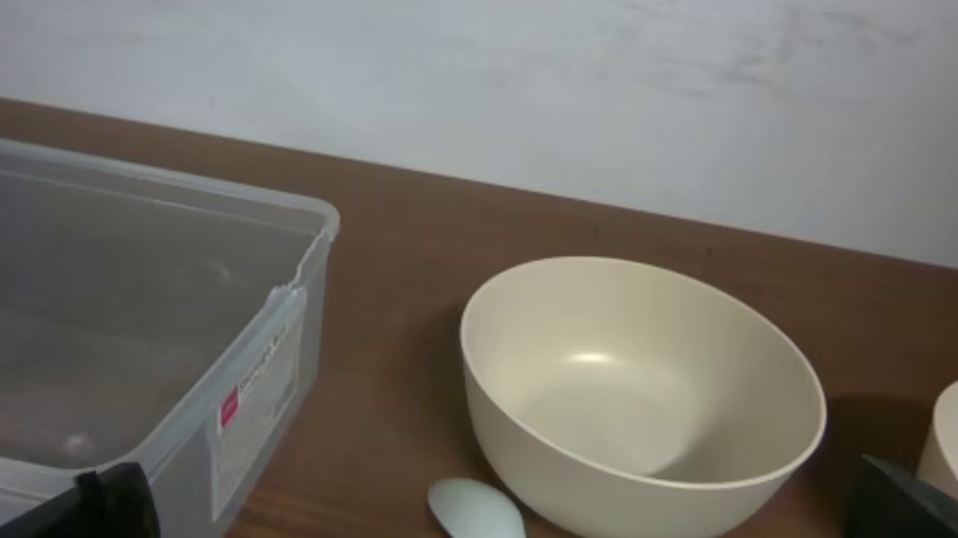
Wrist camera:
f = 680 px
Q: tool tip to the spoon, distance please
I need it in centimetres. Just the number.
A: 21.3
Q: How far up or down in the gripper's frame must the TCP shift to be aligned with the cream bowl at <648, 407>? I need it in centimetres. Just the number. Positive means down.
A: 16.4
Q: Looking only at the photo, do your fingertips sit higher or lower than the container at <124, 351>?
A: lower
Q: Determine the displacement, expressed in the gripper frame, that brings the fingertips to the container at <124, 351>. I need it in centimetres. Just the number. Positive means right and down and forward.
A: -19.5, 12.9, 23.5
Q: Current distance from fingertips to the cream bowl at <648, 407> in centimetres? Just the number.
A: 30.1
